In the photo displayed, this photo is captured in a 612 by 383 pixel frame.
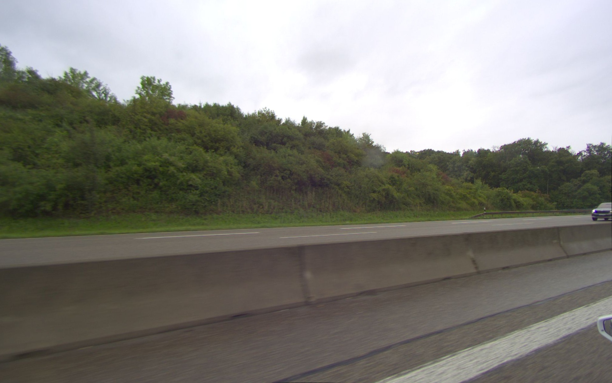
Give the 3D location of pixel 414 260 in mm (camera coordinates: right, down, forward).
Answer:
(1927, 1172, 5718)

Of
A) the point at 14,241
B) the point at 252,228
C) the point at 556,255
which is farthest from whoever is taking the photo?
the point at 252,228

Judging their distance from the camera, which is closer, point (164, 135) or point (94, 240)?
point (94, 240)

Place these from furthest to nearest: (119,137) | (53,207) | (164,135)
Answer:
1. (164,135)
2. (119,137)
3. (53,207)

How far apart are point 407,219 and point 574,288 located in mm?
25492

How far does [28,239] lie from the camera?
14148 millimetres

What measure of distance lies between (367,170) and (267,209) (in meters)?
15.2

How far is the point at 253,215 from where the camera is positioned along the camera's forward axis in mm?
26094

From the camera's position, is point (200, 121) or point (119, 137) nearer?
point (119, 137)

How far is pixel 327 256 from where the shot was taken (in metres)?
4.80

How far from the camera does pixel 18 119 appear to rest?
25155 mm

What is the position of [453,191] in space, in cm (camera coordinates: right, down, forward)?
(2071, -40, 4473)

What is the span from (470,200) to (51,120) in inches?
1928

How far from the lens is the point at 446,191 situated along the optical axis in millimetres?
42788

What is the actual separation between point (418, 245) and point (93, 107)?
36799 millimetres

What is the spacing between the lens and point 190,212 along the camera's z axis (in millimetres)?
24258

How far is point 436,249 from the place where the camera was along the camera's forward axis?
6072 mm

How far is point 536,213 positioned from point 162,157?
46.5m

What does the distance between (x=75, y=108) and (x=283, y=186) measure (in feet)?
70.4

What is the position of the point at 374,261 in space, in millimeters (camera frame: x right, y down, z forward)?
(1107, 1102, 5294)

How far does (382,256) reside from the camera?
5.37 metres

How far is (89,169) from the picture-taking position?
66.7 feet

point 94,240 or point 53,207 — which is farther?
point 53,207
